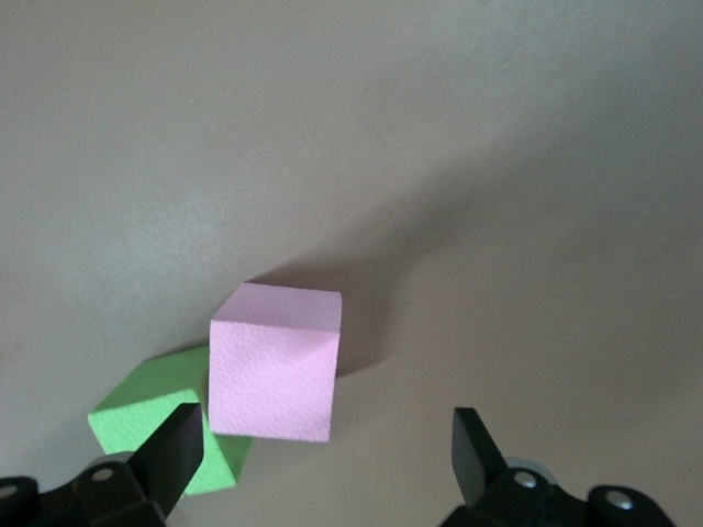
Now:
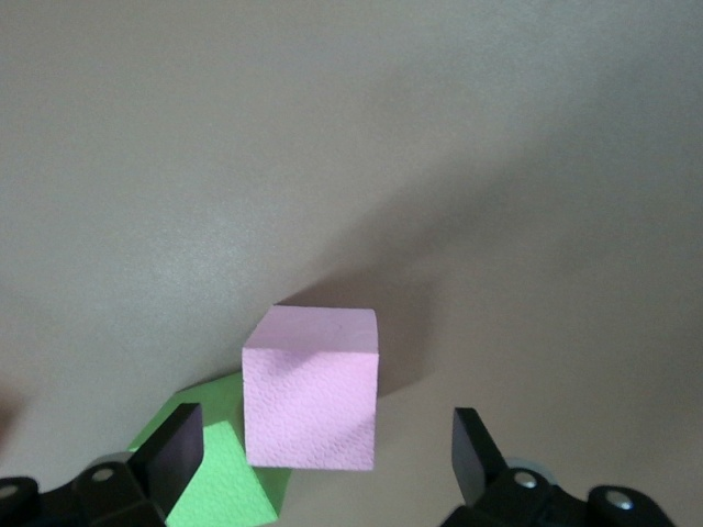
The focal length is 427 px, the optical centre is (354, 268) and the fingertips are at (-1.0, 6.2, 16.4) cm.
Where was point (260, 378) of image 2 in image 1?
[226, 350]
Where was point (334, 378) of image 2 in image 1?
[297, 353]
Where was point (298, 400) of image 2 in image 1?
[261, 372]
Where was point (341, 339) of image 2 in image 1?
[305, 318]
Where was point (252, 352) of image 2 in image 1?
[219, 325]
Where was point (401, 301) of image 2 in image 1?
[368, 286]
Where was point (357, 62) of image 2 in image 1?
[340, 53]
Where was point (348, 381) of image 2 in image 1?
[310, 357]
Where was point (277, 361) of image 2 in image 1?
[243, 335]
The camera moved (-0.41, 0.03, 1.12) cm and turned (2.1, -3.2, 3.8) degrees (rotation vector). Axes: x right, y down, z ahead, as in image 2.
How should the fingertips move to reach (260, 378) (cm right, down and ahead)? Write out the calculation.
Match in image 1: (226, 350)
Lens distortion: small
Corrected for the turn = (226, 350) rotated by (-2.1, 3.2, -3.8) degrees = (257, 373)
Disparity in y = 373 - 378 = -5 px, too small to triangulate
Estimated depth ≈ 18.9 cm
Right of the camera = (x - centre x) * depth / focal length = (260 - 354) * 18.9 / 427 = -4.2 cm
Down from the camera = (y - centre y) * depth / focal length = (378 - 268) * 18.9 / 427 = 4.9 cm
Offset = (right, down, depth) - fingertips = (-4.2, 4.9, 18.9) - (-1.0, 6.2, 16.4) = (-3.2, -1.3, 2.5) cm
Between the fingers? no
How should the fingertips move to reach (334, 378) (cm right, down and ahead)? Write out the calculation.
Match in image 1: (297, 353)
Lens distortion: small
Corrected for the turn = (297, 353) rotated by (-2.1, 3.2, -3.8) degrees = (327, 372)
Disparity in x = 327 - 334 = -7 px, too small to triangulate
Estimated depth ≈ 18.8 cm
Right of the camera = (x - centre x) * depth / focal length = (334 - 354) * 18.8 / 427 = -0.9 cm
Down from the camera = (y - centre y) * depth / focal length = (378 - 268) * 18.8 / 427 = 4.8 cm
Offset = (right, down, depth) - fingertips = (-0.9, 4.8, 18.8) - (-1.0, 6.2, 16.4) = (0.1, -1.4, 2.4) cm
Between the fingers? no
